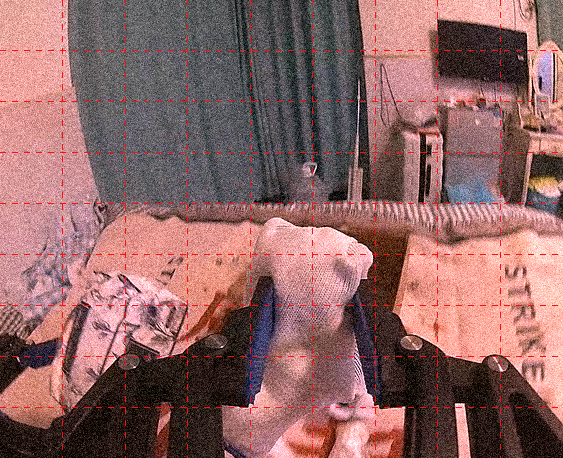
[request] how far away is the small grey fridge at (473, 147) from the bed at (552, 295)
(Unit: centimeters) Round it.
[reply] 153
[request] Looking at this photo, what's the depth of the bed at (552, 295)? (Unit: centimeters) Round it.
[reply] 32
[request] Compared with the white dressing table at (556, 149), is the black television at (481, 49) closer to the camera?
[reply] No
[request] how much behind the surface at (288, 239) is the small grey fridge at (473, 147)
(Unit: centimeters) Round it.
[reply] 137
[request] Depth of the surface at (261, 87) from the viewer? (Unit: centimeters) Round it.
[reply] 214
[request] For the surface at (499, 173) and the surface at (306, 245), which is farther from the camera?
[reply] surface at (499, 173)
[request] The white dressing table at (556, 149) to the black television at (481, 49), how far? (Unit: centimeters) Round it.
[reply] 86
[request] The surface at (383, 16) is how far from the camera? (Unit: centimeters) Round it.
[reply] 161
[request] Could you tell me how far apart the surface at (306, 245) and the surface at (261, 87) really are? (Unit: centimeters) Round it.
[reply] 231
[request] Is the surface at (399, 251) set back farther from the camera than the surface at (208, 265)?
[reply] No
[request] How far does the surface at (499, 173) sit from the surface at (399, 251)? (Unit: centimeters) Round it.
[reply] 185
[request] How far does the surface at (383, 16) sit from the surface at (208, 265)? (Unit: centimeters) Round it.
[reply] 206
